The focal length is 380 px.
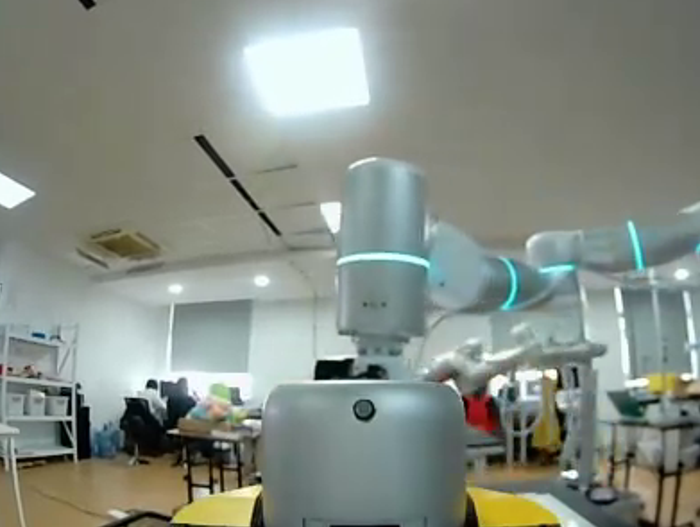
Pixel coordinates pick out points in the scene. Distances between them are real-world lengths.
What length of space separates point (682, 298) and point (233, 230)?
18.931 feet

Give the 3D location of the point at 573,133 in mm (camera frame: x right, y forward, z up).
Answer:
(1542, 2251, 993)

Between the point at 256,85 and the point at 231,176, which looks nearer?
the point at 256,85

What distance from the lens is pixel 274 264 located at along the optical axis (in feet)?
14.729

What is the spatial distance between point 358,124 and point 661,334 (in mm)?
4355

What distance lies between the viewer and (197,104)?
2099 mm

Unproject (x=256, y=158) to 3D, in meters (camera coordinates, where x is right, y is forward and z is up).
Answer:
(-0.693, 2.719, 0.799)

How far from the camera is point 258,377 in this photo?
16.098 ft

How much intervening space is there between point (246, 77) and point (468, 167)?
1766 millimetres

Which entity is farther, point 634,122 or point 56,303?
point 56,303

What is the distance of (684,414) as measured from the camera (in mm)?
1441

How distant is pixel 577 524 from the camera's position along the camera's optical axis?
0.388 m

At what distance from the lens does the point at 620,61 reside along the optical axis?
1550 mm

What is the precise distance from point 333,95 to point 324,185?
1.114 meters

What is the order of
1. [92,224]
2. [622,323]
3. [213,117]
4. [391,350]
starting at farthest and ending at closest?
[622,323], [92,224], [213,117], [391,350]

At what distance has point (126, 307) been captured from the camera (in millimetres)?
5064

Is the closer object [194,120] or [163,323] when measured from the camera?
[194,120]

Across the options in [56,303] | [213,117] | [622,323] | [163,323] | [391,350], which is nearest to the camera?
[391,350]

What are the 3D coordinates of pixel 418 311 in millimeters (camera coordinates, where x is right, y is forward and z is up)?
(68, 375, -47)

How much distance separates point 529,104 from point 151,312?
5.743 m

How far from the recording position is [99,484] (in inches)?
101.71

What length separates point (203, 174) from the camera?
9.312ft

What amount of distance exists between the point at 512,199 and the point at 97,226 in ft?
13.530
